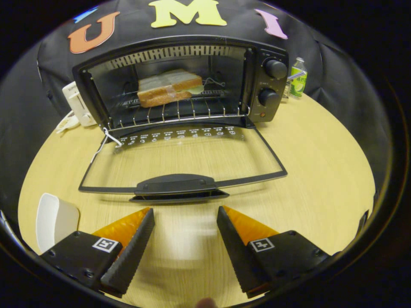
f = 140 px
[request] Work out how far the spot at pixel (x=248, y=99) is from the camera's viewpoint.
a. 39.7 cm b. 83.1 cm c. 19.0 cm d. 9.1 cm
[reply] c
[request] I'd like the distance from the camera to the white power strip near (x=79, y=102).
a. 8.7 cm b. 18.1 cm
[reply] b
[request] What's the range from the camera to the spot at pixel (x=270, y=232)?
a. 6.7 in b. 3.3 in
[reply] b
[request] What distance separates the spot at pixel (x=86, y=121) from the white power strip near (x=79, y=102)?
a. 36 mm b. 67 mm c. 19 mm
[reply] b
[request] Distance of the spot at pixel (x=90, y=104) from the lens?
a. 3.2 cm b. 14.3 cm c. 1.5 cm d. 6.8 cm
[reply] b
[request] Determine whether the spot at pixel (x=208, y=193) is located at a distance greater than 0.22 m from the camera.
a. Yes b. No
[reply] b
